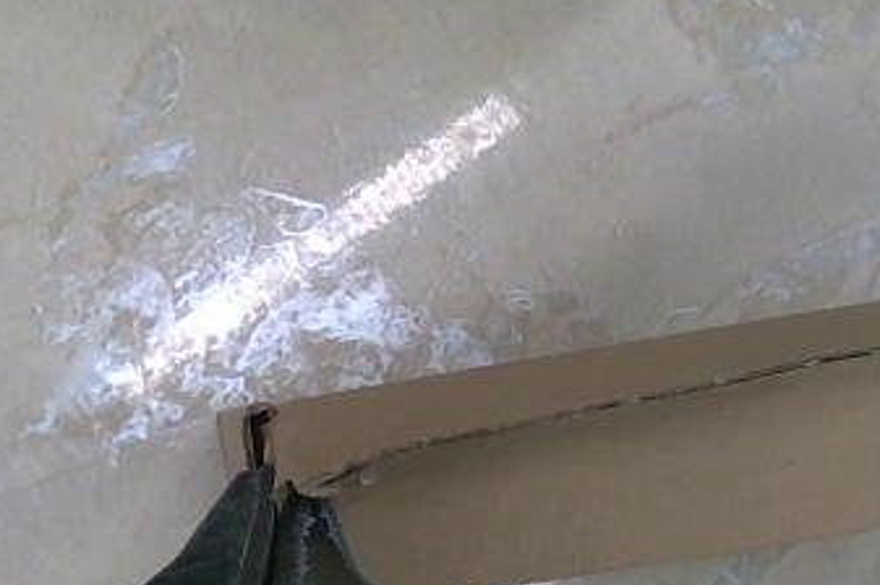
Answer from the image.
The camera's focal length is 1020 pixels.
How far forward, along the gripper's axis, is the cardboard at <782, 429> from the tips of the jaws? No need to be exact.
Approx. 2 cm.
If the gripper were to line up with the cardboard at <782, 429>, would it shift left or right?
Right.
